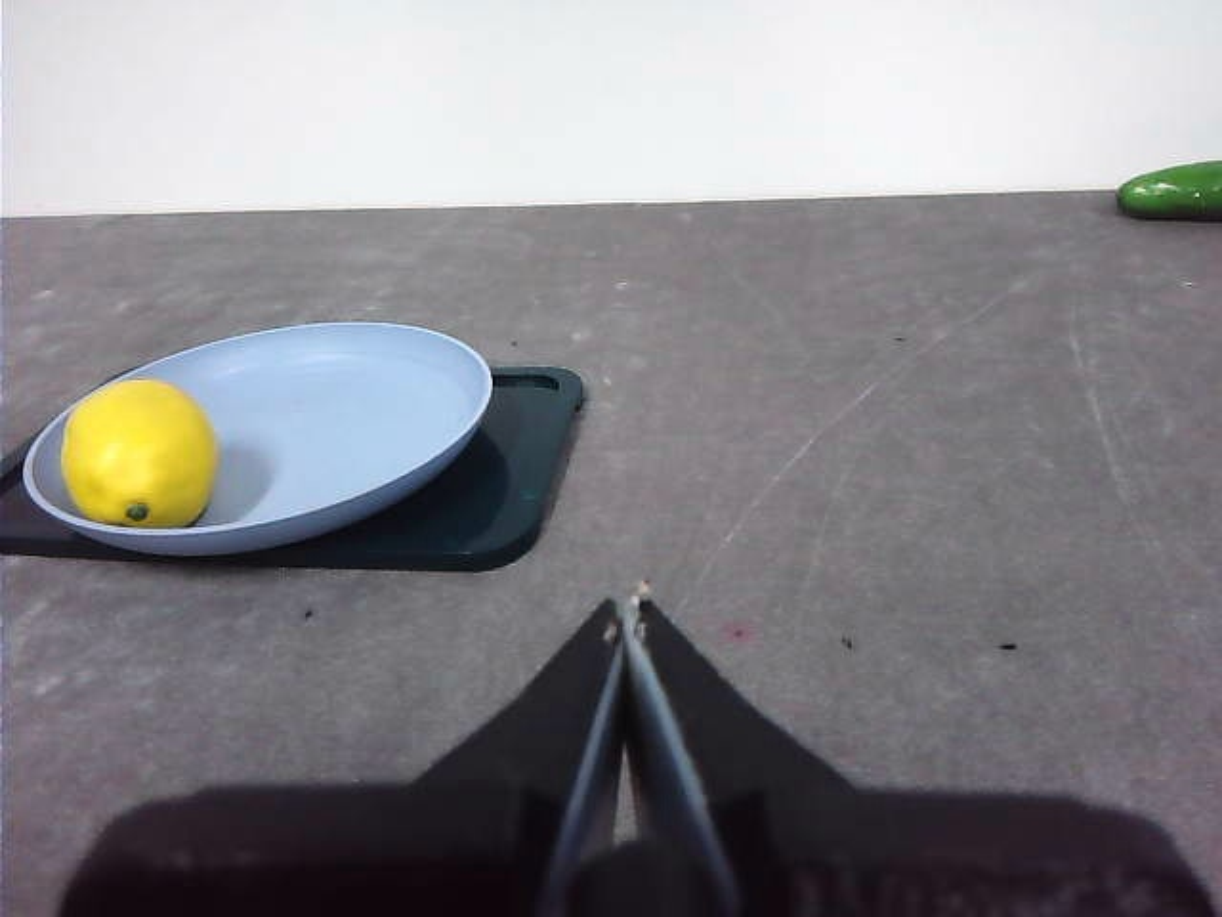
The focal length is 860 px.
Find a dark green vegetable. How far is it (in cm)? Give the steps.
Location: (1180, 191)
Opposite edges: (1169, 169), (1169, 218)
Apparent size = 218 − 169 = 49 px
Physical size ≈ 3.6 cm
Depth = focal length × physical size / apparent size = 860 × 3.6 / 49 = 63.2 cm
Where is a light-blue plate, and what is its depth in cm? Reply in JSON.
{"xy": [337, 419], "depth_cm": 43.1}
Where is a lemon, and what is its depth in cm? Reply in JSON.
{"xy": [138, 459], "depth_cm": 32.4}
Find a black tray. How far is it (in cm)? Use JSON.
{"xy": [482, 511], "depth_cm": 36.4}
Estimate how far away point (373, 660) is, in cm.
30.3
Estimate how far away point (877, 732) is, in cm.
26.6
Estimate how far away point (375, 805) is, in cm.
5.7
